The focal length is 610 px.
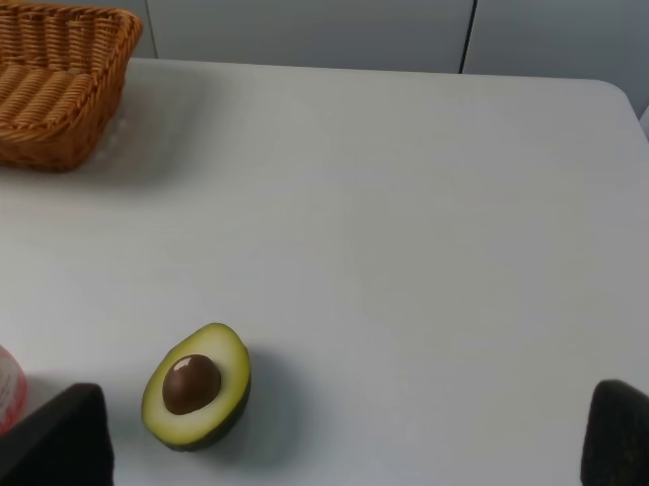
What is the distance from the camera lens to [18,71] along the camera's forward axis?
619 millimetres

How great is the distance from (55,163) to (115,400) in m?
0.231

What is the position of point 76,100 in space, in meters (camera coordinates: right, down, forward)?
(-0.196, -0.117, 0.492)

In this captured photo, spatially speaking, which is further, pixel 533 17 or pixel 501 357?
pixel 533 17

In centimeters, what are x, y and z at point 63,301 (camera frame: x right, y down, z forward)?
(-18.8, 4.0, 44.8)

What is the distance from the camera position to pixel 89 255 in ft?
1.563

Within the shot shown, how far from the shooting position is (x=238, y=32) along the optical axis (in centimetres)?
76.2

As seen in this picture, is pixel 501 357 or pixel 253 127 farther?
pixel 253 127

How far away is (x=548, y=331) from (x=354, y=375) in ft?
0.478

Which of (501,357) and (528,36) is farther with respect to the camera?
(528,36)

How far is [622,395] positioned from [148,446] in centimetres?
32.8

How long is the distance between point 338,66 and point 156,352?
49.4cm

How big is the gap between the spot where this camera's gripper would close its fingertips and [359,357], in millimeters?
308

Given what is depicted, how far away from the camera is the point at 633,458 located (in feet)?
0.332

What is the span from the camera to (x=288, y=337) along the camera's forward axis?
43.3 cm

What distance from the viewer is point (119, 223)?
50.0 centimetres

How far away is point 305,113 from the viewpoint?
60.5cm

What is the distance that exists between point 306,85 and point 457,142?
0.169 m

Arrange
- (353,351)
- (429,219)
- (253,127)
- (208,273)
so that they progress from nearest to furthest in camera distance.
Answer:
1. (353,351)
2. (208,273)
3. (429,219)
4. (253,127)

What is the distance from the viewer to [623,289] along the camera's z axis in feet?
1.545

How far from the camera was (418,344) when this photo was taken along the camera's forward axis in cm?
43.2

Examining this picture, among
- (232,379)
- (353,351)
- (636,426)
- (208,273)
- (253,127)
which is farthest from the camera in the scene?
(253,127)

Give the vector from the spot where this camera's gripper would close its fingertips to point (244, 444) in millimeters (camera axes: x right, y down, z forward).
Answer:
(-52, 92, 260)

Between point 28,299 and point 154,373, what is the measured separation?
0.134m

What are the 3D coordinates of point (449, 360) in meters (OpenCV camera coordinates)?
(0.088, 0.079, 0.424)

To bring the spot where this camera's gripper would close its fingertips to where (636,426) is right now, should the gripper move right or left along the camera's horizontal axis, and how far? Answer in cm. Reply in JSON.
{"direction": "right", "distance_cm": 4.6}

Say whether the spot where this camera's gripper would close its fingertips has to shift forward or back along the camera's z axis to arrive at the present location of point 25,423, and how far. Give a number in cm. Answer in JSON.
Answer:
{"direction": "back", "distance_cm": 2.0}
